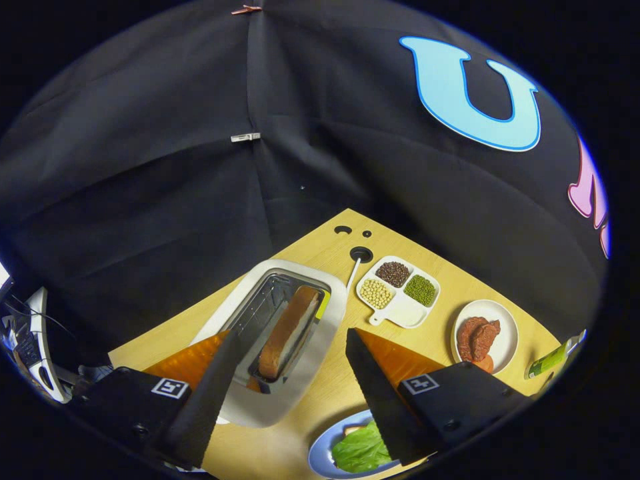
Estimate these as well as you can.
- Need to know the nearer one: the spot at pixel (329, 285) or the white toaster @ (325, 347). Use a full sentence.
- Comparing the spot at pixel (329, 285) with the white toaster @ (325, 347), the nearer to the camera is the white toaster @ (325, 347).
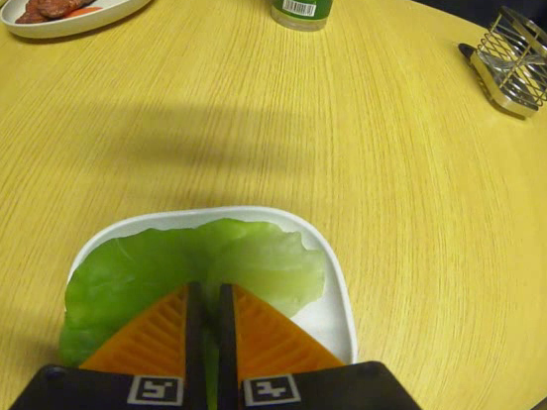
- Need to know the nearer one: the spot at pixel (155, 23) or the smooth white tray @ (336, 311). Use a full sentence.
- Comparing the spot at pixel (155, 23) with the smooth white tray @ (336, 311), the nearer to the camera is the smooth white tray @ (336, 311).
